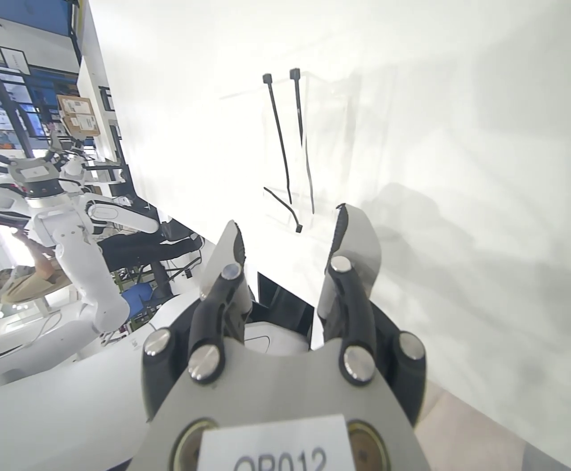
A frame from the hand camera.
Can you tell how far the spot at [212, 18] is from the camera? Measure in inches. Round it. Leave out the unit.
8
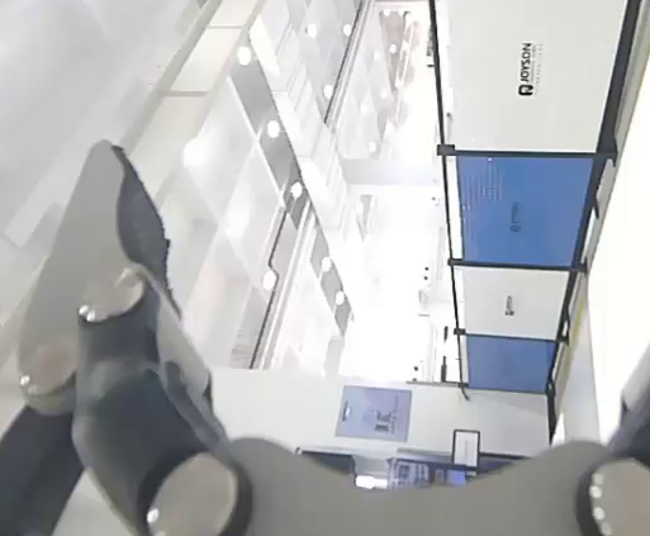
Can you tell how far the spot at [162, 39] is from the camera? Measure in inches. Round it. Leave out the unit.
293
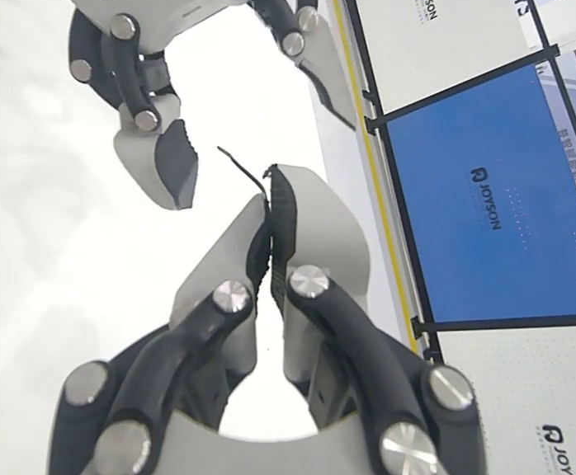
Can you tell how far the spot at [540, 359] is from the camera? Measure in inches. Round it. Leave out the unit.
80
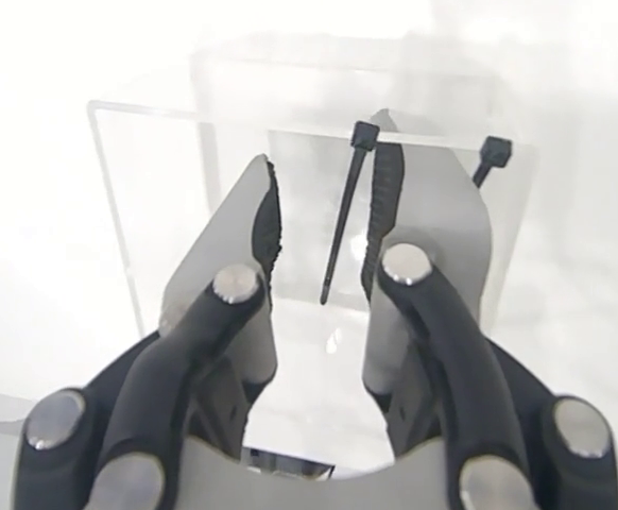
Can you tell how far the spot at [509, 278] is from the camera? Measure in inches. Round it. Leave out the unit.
6
